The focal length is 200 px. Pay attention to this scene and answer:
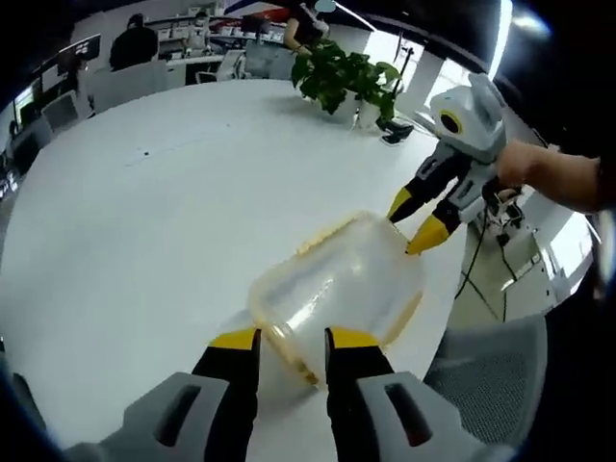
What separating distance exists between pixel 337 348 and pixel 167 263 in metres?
0.21

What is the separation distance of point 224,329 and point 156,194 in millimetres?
225

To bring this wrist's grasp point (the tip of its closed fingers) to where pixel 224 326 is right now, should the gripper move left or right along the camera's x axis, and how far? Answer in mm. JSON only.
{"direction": "left", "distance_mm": 75}

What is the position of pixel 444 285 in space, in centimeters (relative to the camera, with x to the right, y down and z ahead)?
(25.0, 9.2, 28.8)

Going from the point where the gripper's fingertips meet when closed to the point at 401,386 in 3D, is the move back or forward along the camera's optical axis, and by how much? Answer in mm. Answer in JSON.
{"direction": "back", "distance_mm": 77}

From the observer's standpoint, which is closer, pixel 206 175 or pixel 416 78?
pixel 206 175

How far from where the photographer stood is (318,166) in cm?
39.3

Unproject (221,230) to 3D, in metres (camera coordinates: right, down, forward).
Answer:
(-0.103, -0.004, 0.245)

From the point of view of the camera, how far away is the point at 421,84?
11.296ft

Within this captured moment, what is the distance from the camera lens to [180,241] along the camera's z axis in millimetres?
219

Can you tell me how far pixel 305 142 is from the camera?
1.472 ft

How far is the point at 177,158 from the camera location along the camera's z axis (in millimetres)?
311

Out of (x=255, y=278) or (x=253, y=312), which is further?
(x=255, y=278)

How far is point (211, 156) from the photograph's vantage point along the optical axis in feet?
1.10

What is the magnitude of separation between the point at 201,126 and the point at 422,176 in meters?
0.48

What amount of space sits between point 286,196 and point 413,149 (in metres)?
0.69

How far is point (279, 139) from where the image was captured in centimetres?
43.2

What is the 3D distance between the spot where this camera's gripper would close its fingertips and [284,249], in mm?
133

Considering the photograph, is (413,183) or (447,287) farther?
(447,287)

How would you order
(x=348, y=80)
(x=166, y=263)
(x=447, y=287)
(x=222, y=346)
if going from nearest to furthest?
(x=222, y=346) → (x=166, y=263) → (x=447, y=287) → (x=348, y=80)

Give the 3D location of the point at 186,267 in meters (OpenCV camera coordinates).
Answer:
(-0.132, 0.038, 0.202)

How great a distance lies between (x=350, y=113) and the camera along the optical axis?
1.889 ft

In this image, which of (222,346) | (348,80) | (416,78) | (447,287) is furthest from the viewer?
(416,78)

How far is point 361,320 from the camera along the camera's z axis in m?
0.20

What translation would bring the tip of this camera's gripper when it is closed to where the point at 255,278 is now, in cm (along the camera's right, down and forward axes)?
(-5.0, 0.0, 9.4)

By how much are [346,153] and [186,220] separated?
39.1 centimetres

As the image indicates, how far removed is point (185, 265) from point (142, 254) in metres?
0.06
